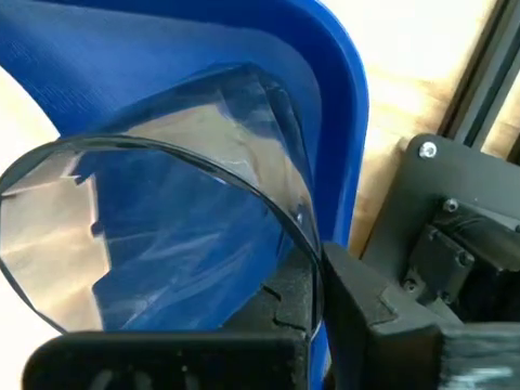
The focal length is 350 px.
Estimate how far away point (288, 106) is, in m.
0.191
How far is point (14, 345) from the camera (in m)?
0.228
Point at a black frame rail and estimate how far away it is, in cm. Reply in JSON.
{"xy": [504, 53], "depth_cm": 19.0}
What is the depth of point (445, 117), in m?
0.211
